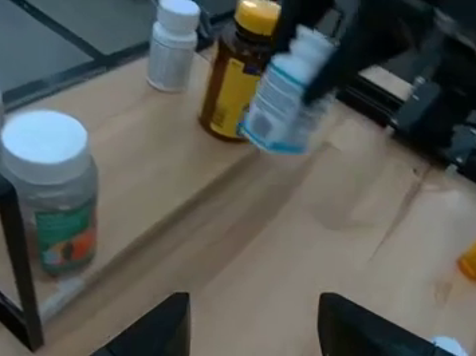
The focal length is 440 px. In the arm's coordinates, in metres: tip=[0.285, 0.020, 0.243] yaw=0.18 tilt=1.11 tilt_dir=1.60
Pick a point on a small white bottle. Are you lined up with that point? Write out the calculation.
Small white bottle: at (173, 43)
Where the gripper would land if lowered vertically: below the picture
Offset right in the picture ≈ -0.029 m
Offset up in the picture ≈ 0.416 m
Picture right, in the arm's axes = (cos(yaw), sin(yaw)) = (cos(0.18), sin(0.18)) = (0.984, 0.179)
Picture up, in the arm's axes = (-sin(yaw), cos(yaw)) = (-0.179, 0.984)
Move = offset right * picture right + offset up * picture up = -0.029 * (0.984, 0.179) + 0.416 * (-0.179, 0.984) = (-0.103, 0.404) m
New position = tip + move = (0.285, 0.020) + (-0.103, 0.404) = (0.182, 0.424) m
Length of the move = sqrt((-0.103)^2 + 0.404^2) = 0.417 m
Lined up (within 0.02 m)? 0.417 >= 0.02, so no
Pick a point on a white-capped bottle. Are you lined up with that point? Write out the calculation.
White-capped bottle: at (287, 93)
Where the gripper would land if lowered vertically: below the picture
Offset right in the picture ≈ 0.053 m
Offset up in the picture ≈ 0.224 m
Picture right, in the arm's axes = (cos(yaw), sin(yaw)) = (cos(0.18), sin(0.18)) = (0.984, 0.179)
Picture up, in the arm's axes = (-sin(yaw), cos(yaw)) = (-0.179, 0.984)
Move = offset right * picture right + offset up * picture up = 0.053 * (0.984, 0.179) + 0.224 * (-0.179, 0.984) = (0.012, 0.230) m
New position = tip + move = (0.285, 0.020) + (0.012, 0.230) = (0.297, 0.250) m
Length of the move = sqrt(0.012^2 + 0.230^2) = 0.230 m
Lined up (within 0.02 m)? 0.230 >= 0.02, so no
